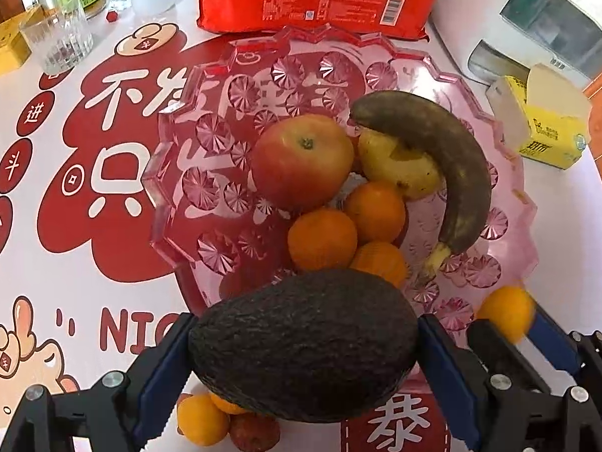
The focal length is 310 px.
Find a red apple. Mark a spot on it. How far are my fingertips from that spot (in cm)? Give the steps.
Where the fingertips would meet: pixel (303, 316), depth ≈ 13.1 cm
Red apple: pixel (301, 162), depth ≈ 18.4 cm
Ahead = object depth − fingertip depth = 18.4 − 13.1 = 5.3 cm
Right of the fingertips ≈ -0.1 cm
Down from the fingertips ≈ -8.0 cm
Total distance = √(ahead² + right² + down²) = √(5.3² + (-0.1)² + (-8.0)²) = 9.6 cm
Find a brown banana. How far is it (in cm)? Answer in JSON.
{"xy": [415, 119], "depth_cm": 16.7}
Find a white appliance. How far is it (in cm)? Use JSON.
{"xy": [500, 18], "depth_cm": 22.1}
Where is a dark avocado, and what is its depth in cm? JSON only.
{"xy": [315, 347], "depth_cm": 8.3}
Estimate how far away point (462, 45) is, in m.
0.293
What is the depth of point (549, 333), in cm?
11.7
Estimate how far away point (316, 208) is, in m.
0.198
